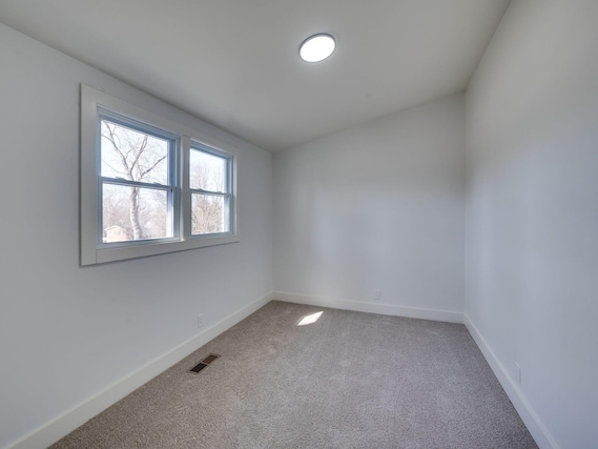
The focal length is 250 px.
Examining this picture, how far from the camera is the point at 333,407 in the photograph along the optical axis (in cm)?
174

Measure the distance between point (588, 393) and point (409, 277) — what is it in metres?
2.18

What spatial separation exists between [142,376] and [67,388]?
1.66ft

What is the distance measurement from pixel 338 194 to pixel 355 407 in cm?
250

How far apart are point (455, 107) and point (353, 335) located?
9.63 ft

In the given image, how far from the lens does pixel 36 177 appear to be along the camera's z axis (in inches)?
54.7

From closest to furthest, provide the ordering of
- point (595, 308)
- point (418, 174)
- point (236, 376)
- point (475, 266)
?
point (595, 308)
point (236, 376)
point (475, 266)
point (418, 174)

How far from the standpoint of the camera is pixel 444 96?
308cm

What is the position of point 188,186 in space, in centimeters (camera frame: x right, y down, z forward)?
(-105, -36, 240)

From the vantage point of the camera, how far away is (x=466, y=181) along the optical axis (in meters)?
3.00

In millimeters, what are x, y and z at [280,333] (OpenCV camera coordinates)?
(-214, 1218, 2824)

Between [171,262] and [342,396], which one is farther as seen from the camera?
[171,262]

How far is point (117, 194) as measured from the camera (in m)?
1.84

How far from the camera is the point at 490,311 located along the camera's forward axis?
226cm

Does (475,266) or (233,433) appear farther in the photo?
(475,266)

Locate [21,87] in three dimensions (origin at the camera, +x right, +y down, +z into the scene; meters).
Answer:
(-1.48, -0.73, 1.34)

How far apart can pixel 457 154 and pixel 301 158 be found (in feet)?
6.61

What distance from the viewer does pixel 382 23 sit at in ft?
5.60

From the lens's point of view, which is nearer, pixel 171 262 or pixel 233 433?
pixel 233 433

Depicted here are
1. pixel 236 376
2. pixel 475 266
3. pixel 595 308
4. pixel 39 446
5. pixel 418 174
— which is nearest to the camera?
pixel 595 308

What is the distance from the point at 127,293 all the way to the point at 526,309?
274 centimetres

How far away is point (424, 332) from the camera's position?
2841 mm

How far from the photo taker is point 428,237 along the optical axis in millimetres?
3186
